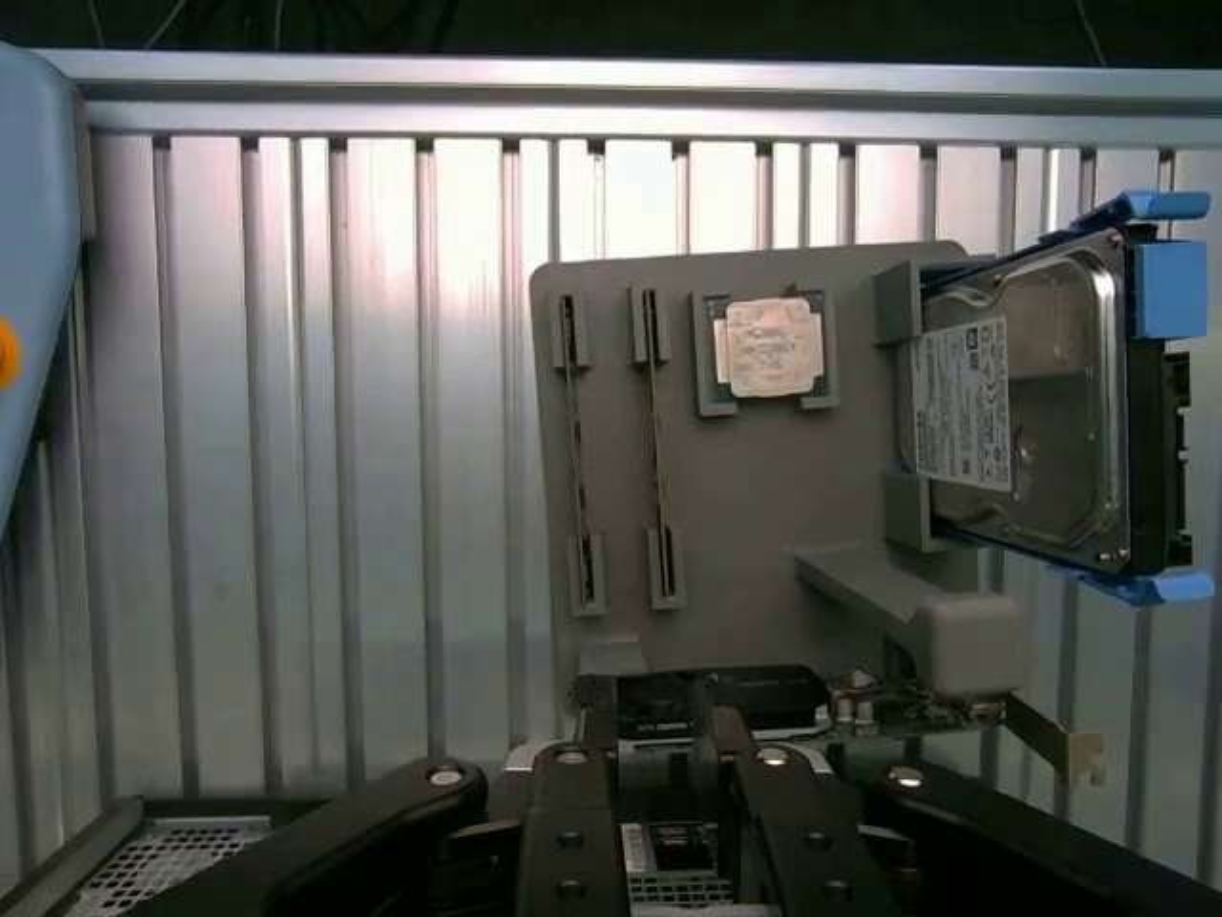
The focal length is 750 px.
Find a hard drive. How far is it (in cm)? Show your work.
Position in the image: (1041, 421)
Endpoints: (1041, 250), (1045, 556)
Size in the image = √((1045 - 1041)² + (556 - 250)²) = 306 px
Actual size ≈ 10.1 cm
Depth = focal length · actual size / size in the image = 750 · 10.1 / 306 = 24.8 cm
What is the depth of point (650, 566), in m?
0.34
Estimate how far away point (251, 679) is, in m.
0.36
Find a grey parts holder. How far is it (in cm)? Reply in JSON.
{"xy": [684, 507], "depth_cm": 35.3}
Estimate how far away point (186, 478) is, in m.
0.35
